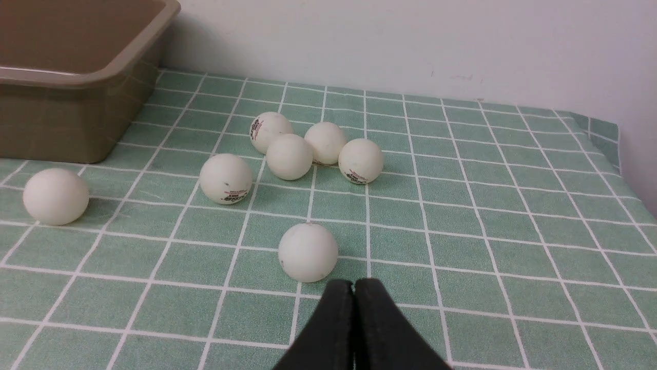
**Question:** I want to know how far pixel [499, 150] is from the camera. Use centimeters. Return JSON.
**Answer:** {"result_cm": 49.5}

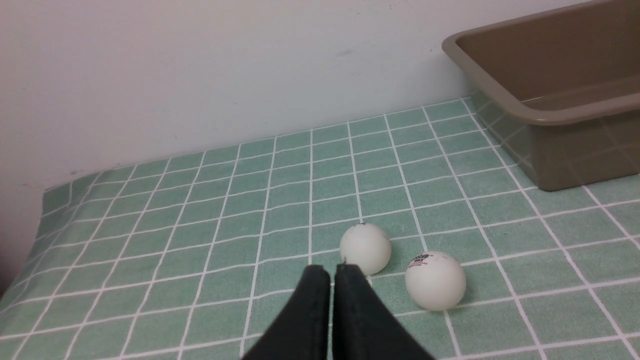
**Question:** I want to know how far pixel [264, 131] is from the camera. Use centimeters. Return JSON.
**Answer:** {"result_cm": 55.7}

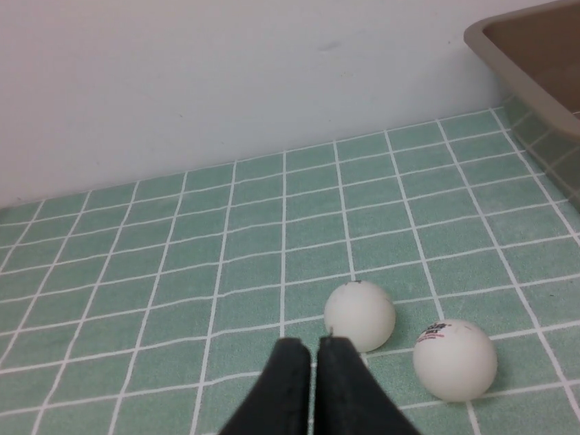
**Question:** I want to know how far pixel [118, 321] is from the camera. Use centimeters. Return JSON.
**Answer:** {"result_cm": 40.0}

